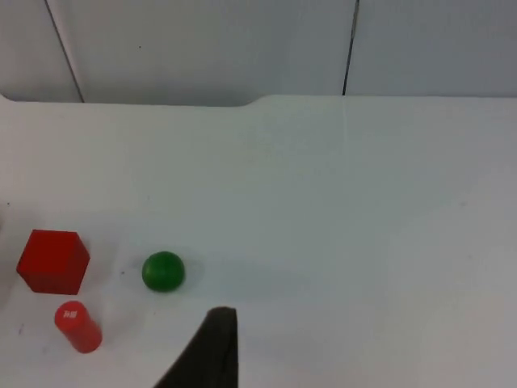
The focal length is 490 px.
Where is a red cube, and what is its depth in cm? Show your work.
Pixel: (52, 264)
Edge pixels: (20, 259), (87, 264)
Apparent size = sqrt((87 - 20)^2 + (264 - 259)^2) = 67 px
Actual size ≈ 6.9 cm
Depth = focal length * actual size / apparent size = 490 * 6.9 / 67 = 50.5 cm
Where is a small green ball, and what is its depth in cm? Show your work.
Pixel: (162, 268)
Edge pixels: (142, 271), (184, 271)
Apparent size = 184 - 142 = 42 px
Actual size ≈ 4.3 cm
Depth = focal length * actual size / apparent size = 490 * 4.3 / 42 = 50.2 cm
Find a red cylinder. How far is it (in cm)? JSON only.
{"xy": [73, 319], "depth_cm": 44.7}
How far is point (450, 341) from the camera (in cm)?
49.1
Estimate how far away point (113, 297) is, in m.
0.53
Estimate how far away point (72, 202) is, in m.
0.61
